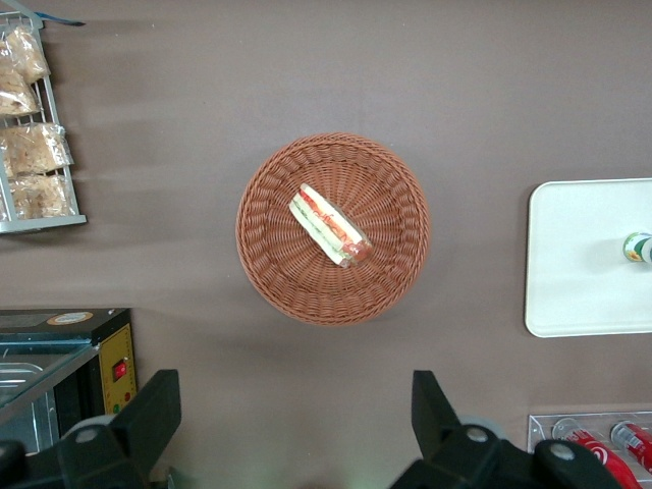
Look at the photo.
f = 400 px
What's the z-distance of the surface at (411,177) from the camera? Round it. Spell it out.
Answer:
fifty-six centimetres
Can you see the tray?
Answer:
yes
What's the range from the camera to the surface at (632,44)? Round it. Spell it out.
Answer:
fifty-nine centimetres
